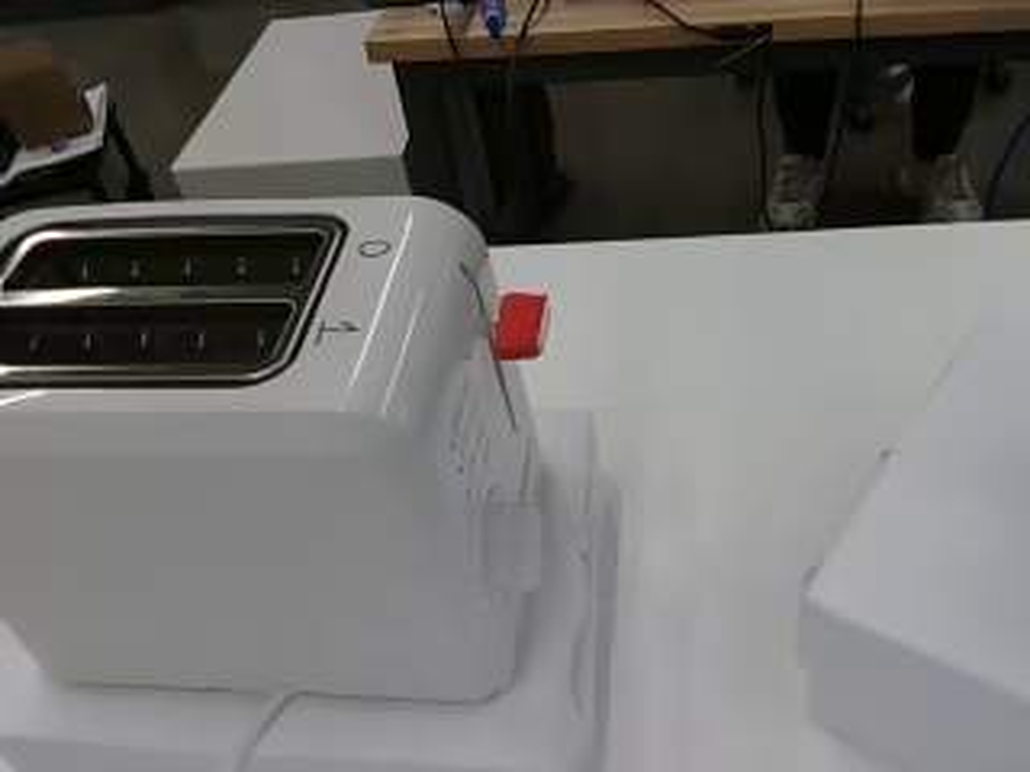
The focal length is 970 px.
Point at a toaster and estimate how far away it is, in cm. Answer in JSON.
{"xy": [268, 458], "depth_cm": 34.6}
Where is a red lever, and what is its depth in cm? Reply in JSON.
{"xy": [523, 313], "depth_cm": 42.5}
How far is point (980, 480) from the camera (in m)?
0.422
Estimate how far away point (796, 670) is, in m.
0.485
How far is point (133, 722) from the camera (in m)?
0.457
